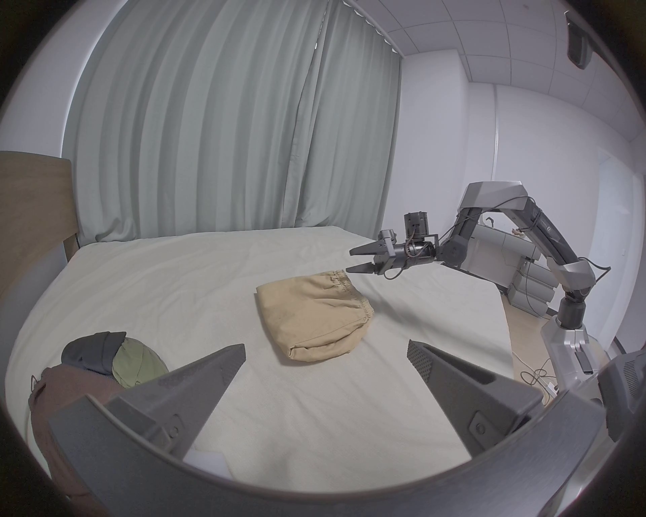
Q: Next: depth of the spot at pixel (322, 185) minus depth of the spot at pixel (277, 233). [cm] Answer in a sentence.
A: Taking the spot at pixel (277, 233) as the reference, the spot at pixel (322, 185) is farther away by 26.9 cm.
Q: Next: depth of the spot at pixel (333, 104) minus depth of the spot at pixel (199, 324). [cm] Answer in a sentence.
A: Taking the spot at pixel (199, 324) as the reference, the spot at pixel (333, 104) is farther away by 84.6 cm.
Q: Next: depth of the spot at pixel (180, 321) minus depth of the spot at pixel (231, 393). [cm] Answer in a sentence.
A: Taking the spot at pixel (231, 393) as the reference, the spot at pixel (180, 321) is farther away by 9.8 cm.
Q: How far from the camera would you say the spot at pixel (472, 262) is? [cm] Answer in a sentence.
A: The camera is separated from the spot at pixel (472, 262) by 196.3 cm.
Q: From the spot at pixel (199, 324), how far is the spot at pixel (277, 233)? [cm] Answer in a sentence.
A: Taking depth into account, the spot at pixel (199, 324) and the spot at pixel (277, 233) are 91.4 cm apart.
